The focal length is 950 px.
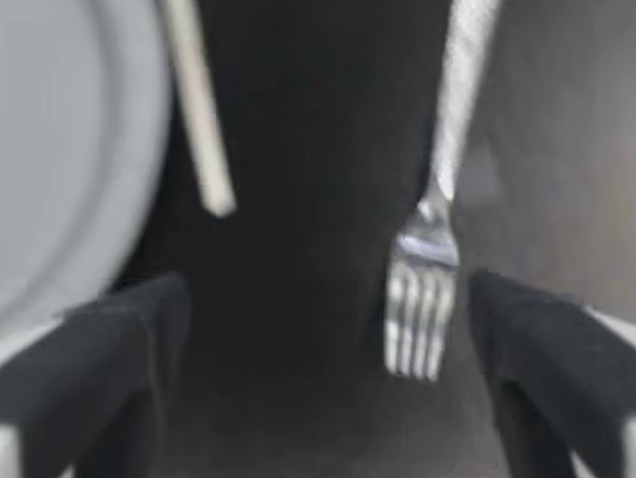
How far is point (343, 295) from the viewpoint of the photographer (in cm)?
39.2

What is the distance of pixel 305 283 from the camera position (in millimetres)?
392

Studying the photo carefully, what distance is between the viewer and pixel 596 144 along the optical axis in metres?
0.391

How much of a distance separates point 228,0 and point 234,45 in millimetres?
19

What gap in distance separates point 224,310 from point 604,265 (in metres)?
0.159

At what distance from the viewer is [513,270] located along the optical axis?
39.1cm

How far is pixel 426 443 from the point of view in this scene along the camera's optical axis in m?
0.391

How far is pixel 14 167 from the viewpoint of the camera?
1.285 ft

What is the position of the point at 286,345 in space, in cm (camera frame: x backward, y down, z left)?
(-39.2, 4.4, 1.3)

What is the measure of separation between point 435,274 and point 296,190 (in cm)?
6.8

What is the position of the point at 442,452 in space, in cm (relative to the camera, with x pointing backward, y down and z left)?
(-39.1, 8.9, -5.2)

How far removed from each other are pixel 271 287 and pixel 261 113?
0.073 metres

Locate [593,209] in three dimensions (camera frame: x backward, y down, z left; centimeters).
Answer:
(-39.1, -1.2, -11.5)

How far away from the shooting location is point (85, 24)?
0.391m

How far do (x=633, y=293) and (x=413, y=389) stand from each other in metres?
0.100

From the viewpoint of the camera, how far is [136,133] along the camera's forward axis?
0.378 m

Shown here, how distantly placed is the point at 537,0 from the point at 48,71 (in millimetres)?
205

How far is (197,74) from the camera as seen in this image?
395mm
